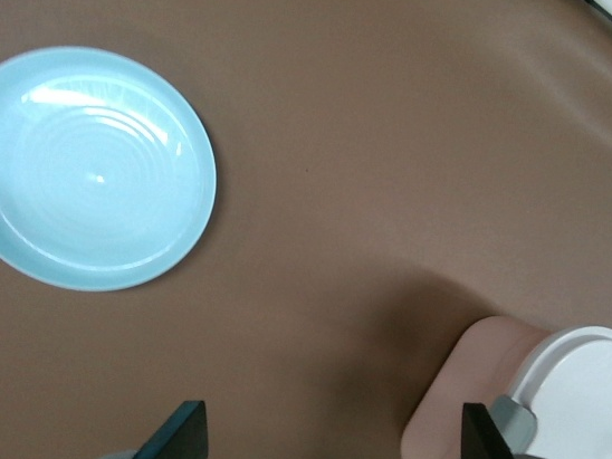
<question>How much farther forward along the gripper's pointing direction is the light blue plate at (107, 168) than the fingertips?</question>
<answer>19.7 cm</answer>
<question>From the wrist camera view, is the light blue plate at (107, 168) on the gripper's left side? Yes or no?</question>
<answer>yes</answer>
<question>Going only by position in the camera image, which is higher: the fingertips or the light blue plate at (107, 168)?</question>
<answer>the light blue plate at (107, 168)</answer>
